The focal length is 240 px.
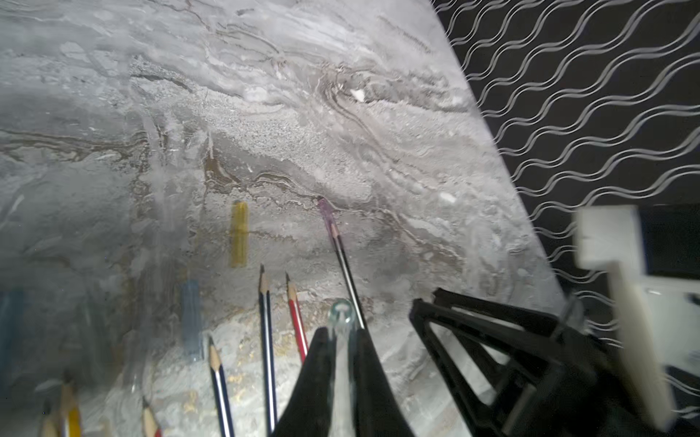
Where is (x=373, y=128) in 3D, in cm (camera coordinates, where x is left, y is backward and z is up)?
(-3.5, -29.7, 9.0)

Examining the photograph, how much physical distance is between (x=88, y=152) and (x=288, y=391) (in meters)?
0.199

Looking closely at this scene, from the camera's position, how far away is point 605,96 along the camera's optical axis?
14.12 inches

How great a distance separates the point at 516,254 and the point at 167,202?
17.78 inches

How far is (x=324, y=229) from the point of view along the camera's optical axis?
0.225 metres

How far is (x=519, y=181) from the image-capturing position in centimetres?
47.1

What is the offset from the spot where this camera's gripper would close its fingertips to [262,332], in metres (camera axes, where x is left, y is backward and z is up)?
(0.059, -0.081, -0.034)

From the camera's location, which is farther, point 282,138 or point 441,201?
point 441,201

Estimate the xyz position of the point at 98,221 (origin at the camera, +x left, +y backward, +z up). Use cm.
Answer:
(14.9, -14.8, -0.8)

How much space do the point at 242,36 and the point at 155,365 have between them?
26.0 cm

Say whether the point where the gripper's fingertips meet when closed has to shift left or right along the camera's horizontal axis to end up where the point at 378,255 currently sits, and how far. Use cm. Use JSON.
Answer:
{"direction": "right", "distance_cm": 3.4}

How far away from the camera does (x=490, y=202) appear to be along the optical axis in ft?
1.271

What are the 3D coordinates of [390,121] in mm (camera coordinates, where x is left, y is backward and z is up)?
(-60, -317, 104)

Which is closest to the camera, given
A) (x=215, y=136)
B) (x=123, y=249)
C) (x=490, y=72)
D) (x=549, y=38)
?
(x=123, y=249)

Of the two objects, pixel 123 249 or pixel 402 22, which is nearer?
pixel 123 249

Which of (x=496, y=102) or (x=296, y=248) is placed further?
(x=496, y=102)

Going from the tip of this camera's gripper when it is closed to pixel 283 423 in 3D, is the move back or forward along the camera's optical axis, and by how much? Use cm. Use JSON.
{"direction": "back", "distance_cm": 3.9}

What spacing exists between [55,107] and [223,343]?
175 millimetres

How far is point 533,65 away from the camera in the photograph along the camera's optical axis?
0.418m

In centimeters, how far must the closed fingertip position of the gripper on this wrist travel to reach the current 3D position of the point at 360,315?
13.1

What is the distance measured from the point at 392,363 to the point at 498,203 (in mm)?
306

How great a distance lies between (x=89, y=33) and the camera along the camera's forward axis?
0.565 feet

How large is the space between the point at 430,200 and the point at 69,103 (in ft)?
1.088

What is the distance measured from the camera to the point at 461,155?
38.2 centimetres

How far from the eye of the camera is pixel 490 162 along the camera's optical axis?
42.5 cm

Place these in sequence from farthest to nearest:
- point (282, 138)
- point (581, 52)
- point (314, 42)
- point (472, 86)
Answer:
point (472, 86)
point (581, 52)
point (314, 42)
point (282, 138)

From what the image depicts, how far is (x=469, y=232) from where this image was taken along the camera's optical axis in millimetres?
338
